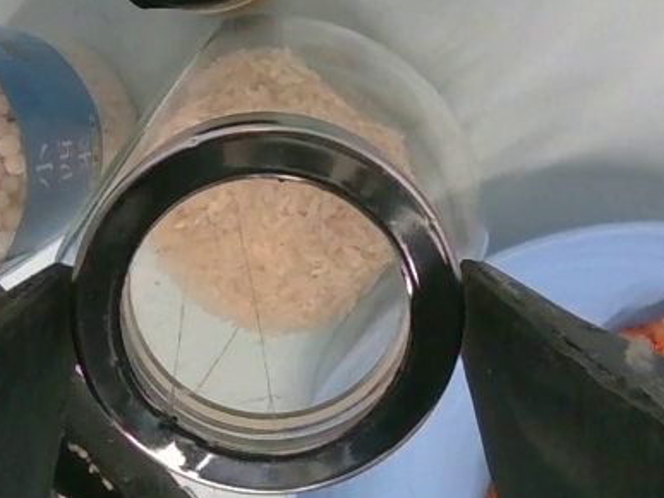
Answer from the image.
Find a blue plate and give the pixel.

(x=601, y=294)

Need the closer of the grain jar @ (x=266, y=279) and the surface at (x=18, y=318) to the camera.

the surface at (x=18, y=318)

